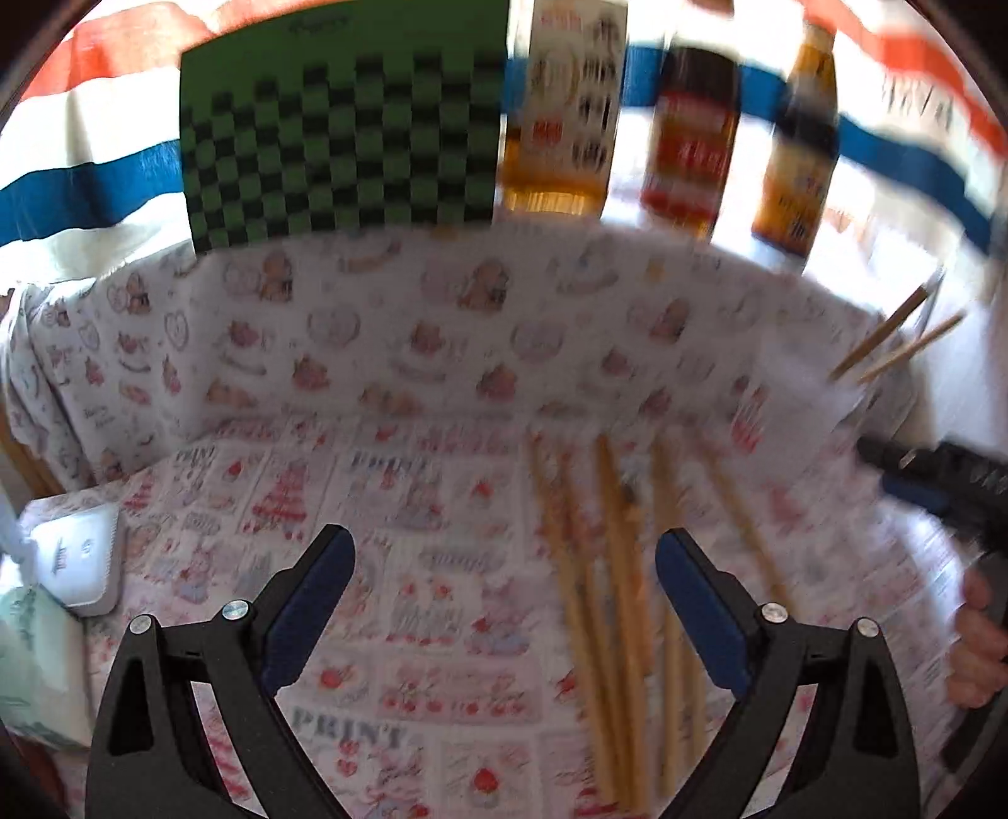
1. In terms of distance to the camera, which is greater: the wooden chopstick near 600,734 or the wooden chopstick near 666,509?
The wooden chopstick near 666,509.
